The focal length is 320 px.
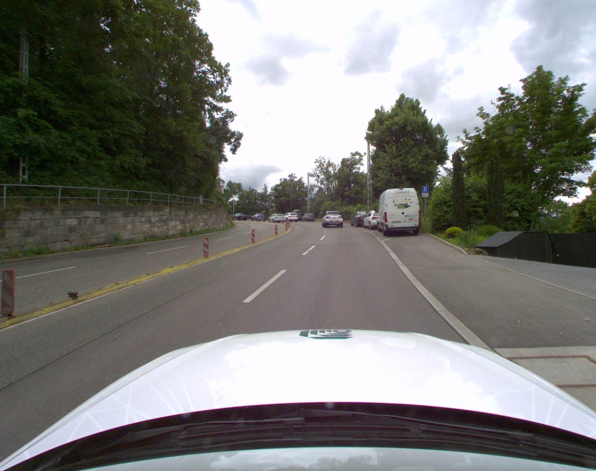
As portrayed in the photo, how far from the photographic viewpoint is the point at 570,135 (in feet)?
46.4

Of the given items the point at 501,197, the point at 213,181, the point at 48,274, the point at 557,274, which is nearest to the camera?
the point at 557,274

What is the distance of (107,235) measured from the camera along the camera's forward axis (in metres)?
15.7

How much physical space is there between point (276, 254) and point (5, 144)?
10.8 m

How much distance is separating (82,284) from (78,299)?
5.31 ft

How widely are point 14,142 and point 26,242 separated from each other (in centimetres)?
389

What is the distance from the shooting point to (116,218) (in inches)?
643

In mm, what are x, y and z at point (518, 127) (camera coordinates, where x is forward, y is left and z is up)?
(15386, -11586, 5602)

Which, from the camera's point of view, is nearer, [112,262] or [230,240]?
[112,262]

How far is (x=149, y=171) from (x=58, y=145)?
7.13m

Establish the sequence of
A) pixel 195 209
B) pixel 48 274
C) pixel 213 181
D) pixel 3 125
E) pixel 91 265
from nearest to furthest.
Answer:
pixel 48 274, pixel 91 265, pixel 3 125, pixel 195 209, pixel 213 181

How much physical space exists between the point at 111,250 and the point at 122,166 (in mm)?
5716

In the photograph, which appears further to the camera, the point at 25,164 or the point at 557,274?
the point at 25,164

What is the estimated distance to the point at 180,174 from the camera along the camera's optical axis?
2598 centimetres

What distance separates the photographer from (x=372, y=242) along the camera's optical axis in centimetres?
1538

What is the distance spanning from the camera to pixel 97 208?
15.4m

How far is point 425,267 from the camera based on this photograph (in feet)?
26.5

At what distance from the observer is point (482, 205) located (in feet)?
47.5

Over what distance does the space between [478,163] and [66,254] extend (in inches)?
804

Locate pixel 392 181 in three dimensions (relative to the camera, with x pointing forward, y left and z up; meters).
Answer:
(31.45, -9.79, 5.44)

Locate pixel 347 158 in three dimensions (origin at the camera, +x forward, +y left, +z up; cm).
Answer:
(5104, -840, 1264)

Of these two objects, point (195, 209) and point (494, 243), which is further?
point (195, 209)

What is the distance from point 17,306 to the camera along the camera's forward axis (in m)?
4.99
